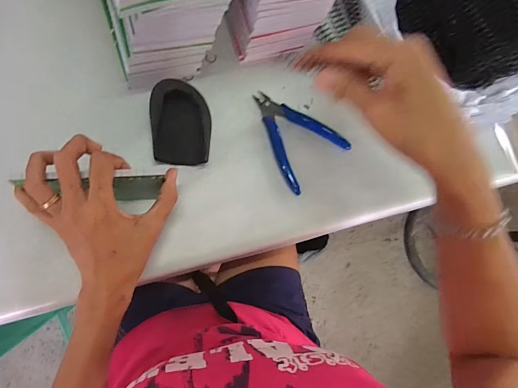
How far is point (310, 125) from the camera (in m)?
0.395
